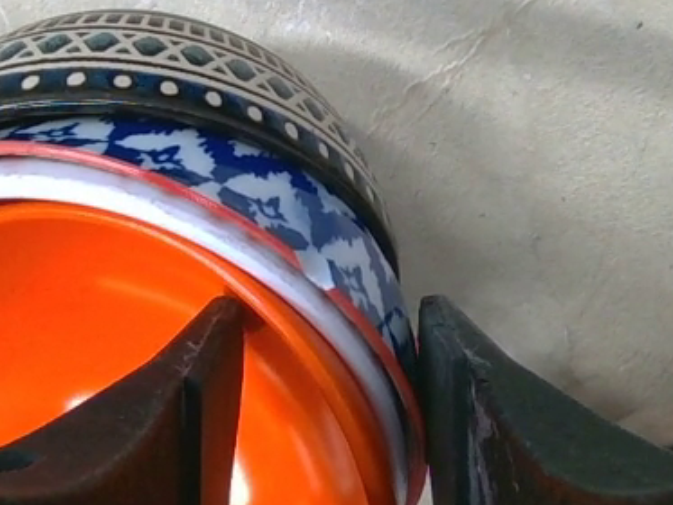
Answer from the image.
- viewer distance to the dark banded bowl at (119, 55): 13.3 cm.
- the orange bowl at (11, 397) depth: 15.7 cm.
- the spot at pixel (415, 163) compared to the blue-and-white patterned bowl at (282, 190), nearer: The blue-and-white patterned bowl at (282, 190).
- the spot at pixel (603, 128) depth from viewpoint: 19.3 cm.
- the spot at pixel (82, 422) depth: 8.8 cm.
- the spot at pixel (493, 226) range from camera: 20.5 cm.
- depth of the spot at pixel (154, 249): 13.8 cm.
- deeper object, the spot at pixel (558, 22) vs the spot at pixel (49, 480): The spot at pixel (558, 22).
